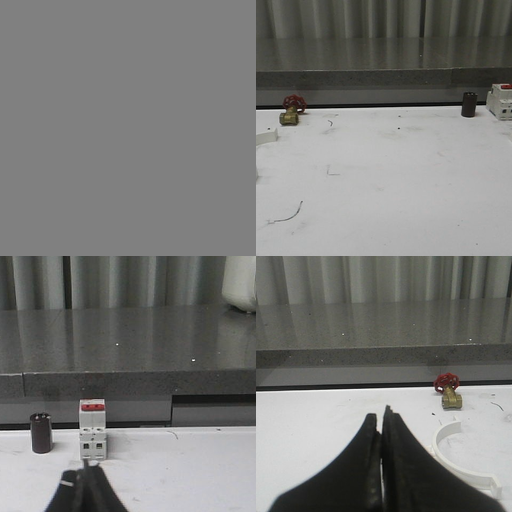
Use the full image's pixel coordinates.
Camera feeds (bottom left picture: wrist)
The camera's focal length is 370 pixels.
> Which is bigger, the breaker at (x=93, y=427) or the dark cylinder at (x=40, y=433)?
The breaker.
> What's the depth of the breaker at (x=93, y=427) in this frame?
20.0 inches.
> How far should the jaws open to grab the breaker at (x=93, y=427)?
1.4 inches.
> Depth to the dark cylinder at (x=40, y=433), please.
20.6 inches.
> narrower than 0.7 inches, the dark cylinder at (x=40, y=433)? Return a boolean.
False
